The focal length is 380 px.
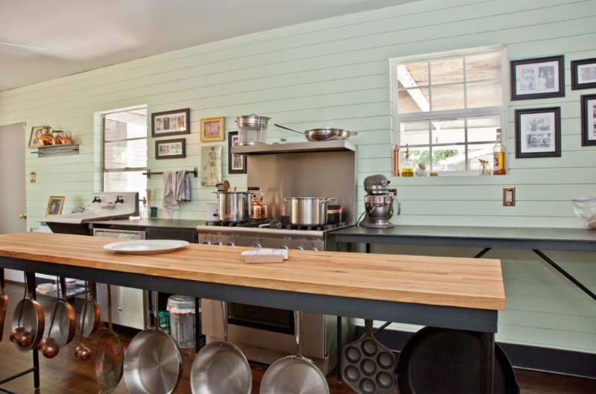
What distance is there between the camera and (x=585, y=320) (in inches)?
107

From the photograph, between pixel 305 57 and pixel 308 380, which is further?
pixel 305 57

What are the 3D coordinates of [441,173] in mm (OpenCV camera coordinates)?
(1199, -199, 3205)

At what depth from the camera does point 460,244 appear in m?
2.36

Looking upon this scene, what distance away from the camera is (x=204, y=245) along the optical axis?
1.88 metres

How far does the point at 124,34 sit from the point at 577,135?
162 inches

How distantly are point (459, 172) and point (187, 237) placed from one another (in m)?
2.36

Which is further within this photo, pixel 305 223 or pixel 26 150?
pixel 26 150

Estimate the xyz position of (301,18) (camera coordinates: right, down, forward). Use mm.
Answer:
(31, -1635, 3506)

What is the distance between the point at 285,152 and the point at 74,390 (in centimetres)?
238

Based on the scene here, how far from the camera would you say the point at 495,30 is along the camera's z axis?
9.61 feet

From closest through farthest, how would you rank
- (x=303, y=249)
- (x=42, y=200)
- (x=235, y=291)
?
(x=235, y=291), (x=303, y=249), (x=42, y=200)

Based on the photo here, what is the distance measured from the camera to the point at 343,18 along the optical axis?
3.44 metres

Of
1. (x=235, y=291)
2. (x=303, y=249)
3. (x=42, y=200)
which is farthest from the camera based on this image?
(x=42, y=200)

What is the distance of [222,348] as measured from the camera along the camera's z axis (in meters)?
1.58

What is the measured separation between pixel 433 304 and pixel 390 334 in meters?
2.42

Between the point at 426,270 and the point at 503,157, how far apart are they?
2125 millimetres

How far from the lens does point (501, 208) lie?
9.53 feet

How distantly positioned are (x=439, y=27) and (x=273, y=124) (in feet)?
5.42

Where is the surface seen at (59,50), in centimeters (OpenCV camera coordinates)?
(-268, -165, 431)

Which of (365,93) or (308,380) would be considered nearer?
(308,380)

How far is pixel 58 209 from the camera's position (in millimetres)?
5273

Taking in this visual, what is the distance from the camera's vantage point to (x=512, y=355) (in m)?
2.87
